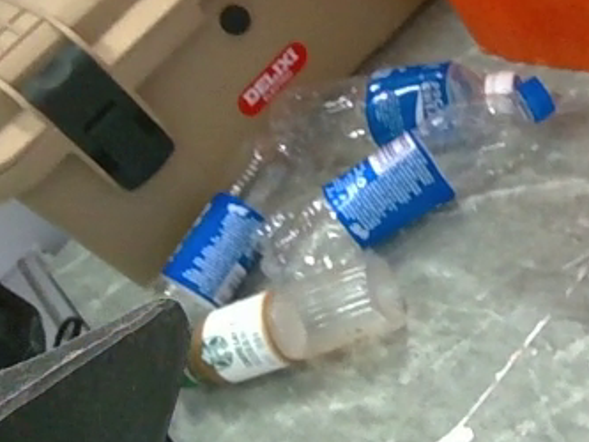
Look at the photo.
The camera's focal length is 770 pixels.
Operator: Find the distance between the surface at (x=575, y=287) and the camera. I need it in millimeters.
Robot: Looks like 445 mm.
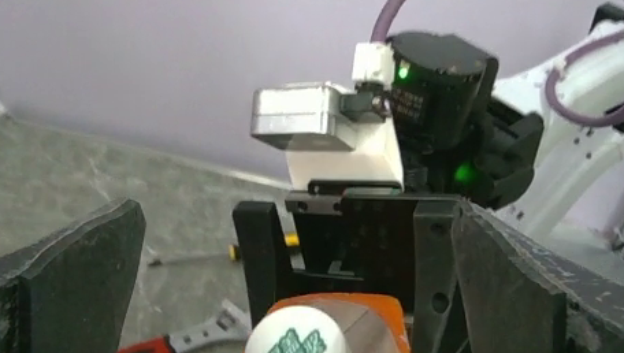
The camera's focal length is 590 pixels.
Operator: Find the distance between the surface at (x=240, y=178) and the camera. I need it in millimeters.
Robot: Looks like 887 mm.
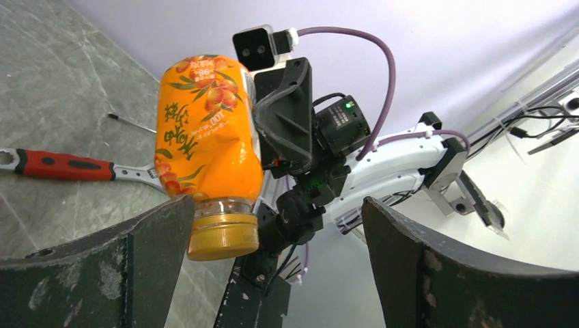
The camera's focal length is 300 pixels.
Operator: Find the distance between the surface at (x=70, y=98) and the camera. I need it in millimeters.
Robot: Looks like 470 mm.
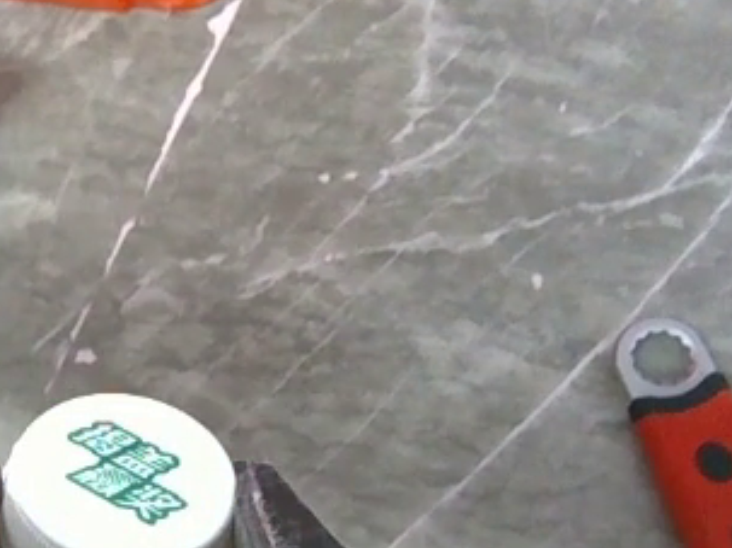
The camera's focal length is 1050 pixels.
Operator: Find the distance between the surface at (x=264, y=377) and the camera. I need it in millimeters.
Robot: Looks like 406 mm.
